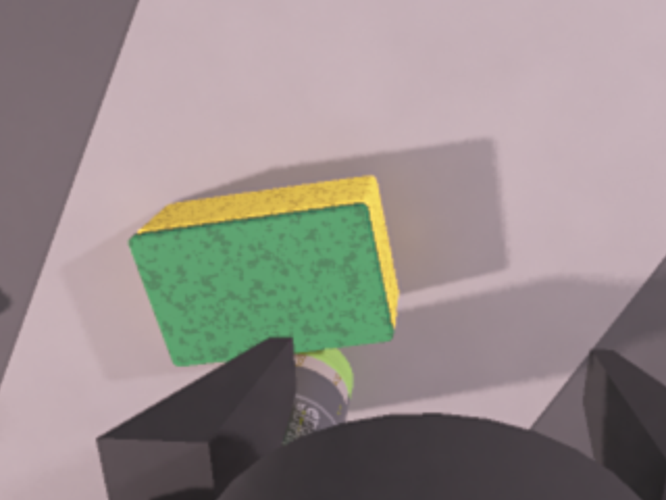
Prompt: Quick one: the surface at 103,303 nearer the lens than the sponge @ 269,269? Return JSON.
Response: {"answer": false}

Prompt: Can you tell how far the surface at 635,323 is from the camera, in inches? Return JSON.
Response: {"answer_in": 10.9}

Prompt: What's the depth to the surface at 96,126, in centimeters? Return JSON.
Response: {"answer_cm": 27.3}

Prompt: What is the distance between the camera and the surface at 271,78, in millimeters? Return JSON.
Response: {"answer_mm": 250}

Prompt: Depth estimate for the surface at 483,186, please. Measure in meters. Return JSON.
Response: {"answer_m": 0.255}

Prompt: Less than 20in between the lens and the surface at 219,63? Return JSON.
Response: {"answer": true}

